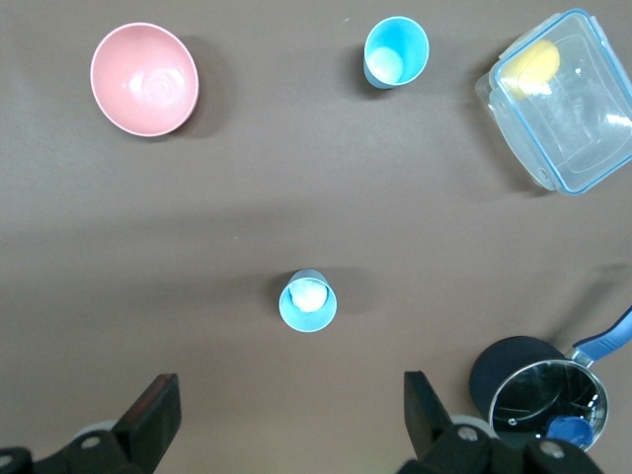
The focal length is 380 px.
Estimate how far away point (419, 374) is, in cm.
14.3
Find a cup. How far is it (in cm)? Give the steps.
Position in the image: (396, 46)
Endpoints: (364, 52), (429, 52)
Span in pixels = 429 - 364 = 65 px
Actual span: about 8.9 cm
Distance from the camera = focal length * actual span / span in pixels = 380 * 8.9 / 65 = 52.0 cm
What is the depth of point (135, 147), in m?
0.552
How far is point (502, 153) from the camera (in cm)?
55.9
